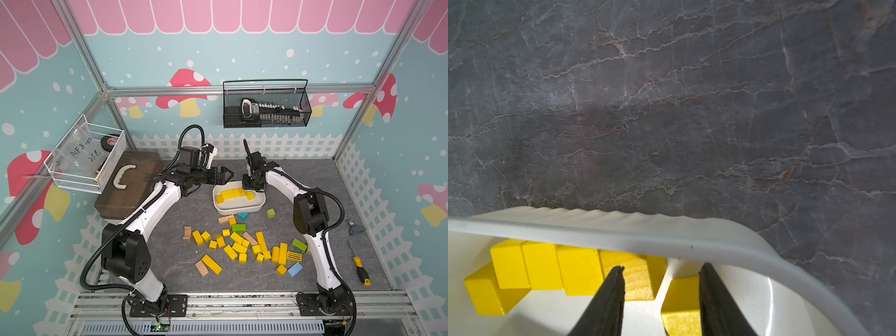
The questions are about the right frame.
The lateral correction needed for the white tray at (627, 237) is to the left.
